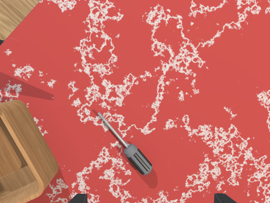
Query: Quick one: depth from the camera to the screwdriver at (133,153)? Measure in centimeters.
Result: 27.6 centimeters.
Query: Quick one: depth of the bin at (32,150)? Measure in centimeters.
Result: 25.3 centimeters.
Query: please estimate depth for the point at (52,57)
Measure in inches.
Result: 10.8 inches.
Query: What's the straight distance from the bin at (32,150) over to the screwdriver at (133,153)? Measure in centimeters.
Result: 12.2 centimeters.
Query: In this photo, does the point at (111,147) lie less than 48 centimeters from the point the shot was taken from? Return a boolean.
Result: True
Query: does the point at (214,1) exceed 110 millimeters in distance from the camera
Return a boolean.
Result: True
